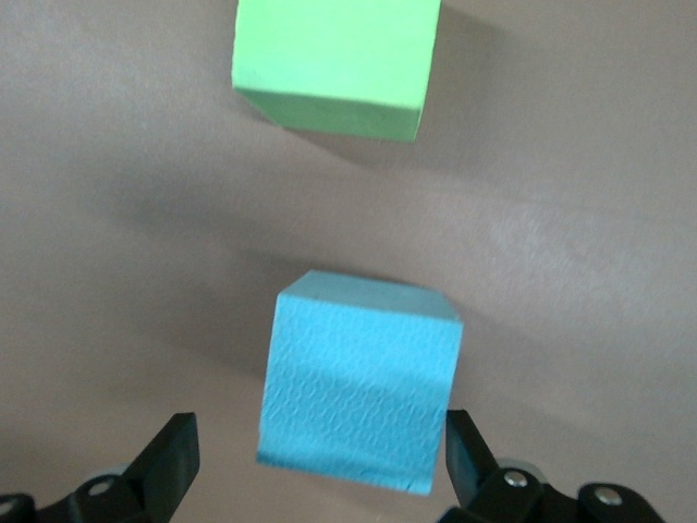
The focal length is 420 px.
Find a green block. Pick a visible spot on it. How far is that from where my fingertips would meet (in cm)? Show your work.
Where the fingertips would meet: pixel (323, 416), depth ≈ 16.4 cm
Green block: pixel (328, 65), depth ≈ 11.9 cm
Forward = object depth - fingertip depth = 11.9 - 16.4 = -4.5 cm
Right of the fingertips ≈ 0.4 cm
Down from the fingertips ≈ -11.6 cm
Total distance = √(forward² + right² + down²) = √((-4.5)² + 0.4² + (-11.6)²) = 12.4 cm
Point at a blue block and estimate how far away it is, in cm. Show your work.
Pixel: (364, 354)
Edges: (269, 361), (448, 396)
Span in the image = √((448 - 269)² + (396 - 361)²) = 182 px
True span ≈ 5.7 cm
Distance from the camera = focal length × true span / span in the image = 420 × 5.7 / 182 = 13.2 cm
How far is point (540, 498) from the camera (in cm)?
9.8
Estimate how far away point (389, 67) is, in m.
0.117
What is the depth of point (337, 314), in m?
0.131
